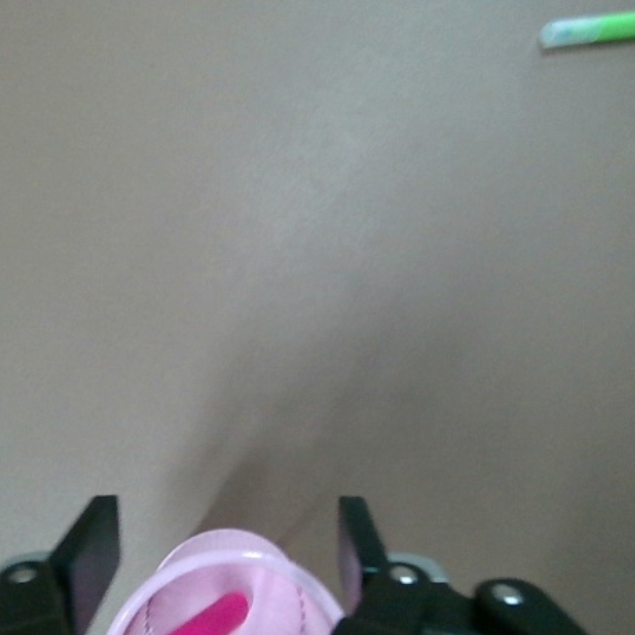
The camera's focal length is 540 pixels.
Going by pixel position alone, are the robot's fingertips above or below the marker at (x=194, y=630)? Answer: Above.
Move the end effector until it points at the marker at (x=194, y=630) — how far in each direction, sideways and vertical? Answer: Left by 2 cm; down by 5 cm.
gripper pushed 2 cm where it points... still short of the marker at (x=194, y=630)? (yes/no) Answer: Yes.
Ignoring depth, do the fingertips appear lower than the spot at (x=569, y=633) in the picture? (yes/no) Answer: No.
